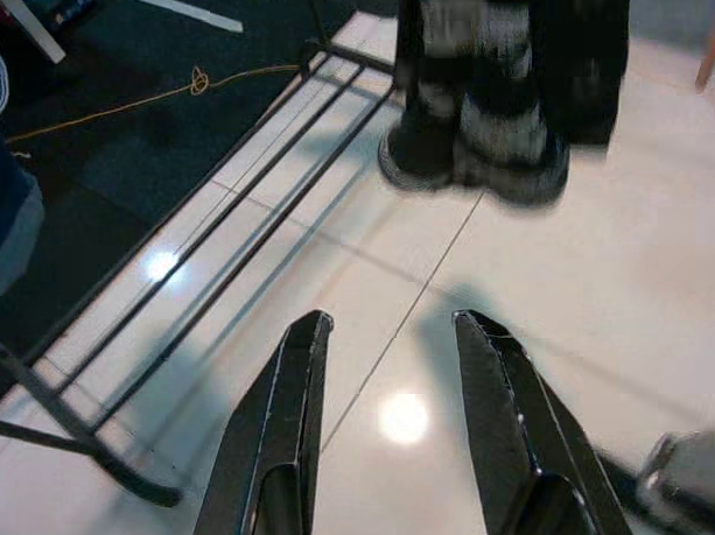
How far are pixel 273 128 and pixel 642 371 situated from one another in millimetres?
965

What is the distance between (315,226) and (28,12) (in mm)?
992

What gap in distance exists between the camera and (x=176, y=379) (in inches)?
35.85

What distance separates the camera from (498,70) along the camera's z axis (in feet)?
0.85

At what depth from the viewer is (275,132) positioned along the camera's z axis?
1.18 metres

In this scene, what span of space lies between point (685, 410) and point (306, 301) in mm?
702

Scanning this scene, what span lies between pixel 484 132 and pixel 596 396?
682 mm

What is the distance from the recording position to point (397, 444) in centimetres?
81.2

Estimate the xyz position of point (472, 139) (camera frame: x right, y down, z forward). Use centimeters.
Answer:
(8.1, -9.0, 32.7)

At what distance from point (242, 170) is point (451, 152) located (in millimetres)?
846

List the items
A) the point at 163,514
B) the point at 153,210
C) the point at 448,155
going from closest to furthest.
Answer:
1. the point at 448,155
2. the point at 163,514
3. the point at 153,210

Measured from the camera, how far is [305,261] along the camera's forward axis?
1.00 metres

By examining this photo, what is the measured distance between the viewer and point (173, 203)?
1.11 m

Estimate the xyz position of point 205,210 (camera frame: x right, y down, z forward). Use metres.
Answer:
(-0.353, -0.134, 1.093)

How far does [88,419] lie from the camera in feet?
2.95

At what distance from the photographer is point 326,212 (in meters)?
1.06

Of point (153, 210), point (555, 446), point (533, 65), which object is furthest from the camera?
point (153, 210)

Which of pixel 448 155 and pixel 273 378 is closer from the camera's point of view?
pixel 273 378

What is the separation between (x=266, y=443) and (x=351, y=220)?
978 mm

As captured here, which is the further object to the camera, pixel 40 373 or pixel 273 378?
pixel 40 373

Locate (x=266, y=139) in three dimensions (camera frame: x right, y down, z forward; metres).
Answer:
(-0.228, -0.322, 1.173)

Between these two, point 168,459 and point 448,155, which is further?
point 168,459

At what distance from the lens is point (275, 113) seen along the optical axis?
1208 millimetres
